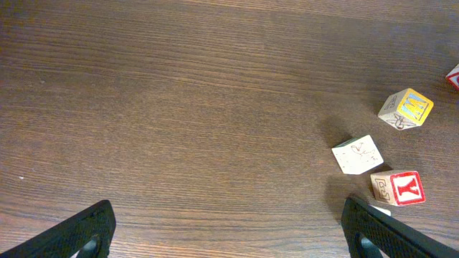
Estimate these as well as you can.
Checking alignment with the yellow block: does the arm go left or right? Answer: right
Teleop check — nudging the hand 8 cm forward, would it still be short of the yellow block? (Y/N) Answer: Y
